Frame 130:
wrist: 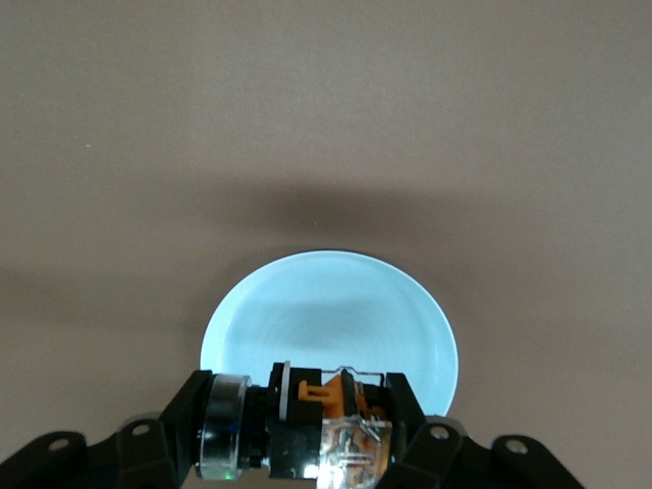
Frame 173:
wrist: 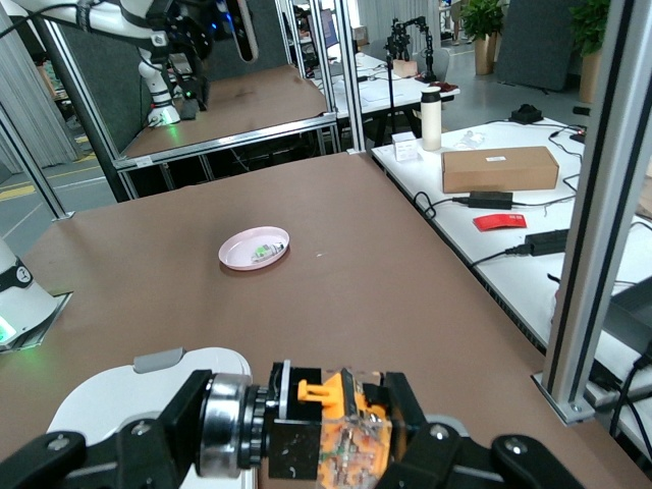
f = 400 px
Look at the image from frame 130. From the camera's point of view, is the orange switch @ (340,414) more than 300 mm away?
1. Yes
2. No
2.
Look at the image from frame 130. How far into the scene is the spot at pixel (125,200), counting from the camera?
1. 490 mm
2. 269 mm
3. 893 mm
2.
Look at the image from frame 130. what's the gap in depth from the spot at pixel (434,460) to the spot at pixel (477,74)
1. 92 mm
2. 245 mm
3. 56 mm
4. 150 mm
4.
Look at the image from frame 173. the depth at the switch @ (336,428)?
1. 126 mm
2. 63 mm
1.
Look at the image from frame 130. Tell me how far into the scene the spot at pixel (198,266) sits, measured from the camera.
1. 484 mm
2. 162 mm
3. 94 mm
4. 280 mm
4.
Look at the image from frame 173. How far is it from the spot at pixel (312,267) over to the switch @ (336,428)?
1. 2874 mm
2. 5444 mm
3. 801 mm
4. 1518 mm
3.
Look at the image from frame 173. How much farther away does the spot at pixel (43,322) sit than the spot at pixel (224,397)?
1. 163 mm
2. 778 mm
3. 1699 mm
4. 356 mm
2.
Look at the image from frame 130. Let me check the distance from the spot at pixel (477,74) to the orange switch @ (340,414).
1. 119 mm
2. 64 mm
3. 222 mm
3.
